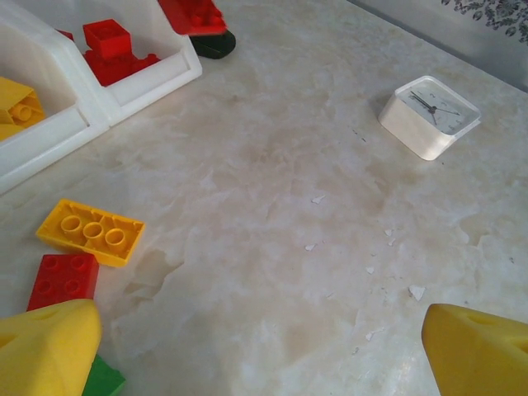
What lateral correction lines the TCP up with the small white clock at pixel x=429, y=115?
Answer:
Right: 19.3 cm
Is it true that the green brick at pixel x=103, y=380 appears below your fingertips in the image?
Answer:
Yes
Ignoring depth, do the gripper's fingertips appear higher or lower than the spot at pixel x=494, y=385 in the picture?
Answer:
Higher
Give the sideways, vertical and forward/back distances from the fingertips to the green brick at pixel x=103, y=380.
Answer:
Left: 8.8 cm; down: 9.7 cm; forward: 4.7 cm
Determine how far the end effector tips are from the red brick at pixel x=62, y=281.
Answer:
16.7 cm
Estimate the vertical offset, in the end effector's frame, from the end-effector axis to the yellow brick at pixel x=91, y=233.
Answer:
Down: 5.0 cm
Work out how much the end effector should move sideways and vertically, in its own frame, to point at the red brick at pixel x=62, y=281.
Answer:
Left: 12.6 cm; down: 6.3 cm
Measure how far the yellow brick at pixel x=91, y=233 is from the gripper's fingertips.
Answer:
18.2 cm
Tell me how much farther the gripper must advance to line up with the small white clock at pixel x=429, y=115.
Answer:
30.8 cm
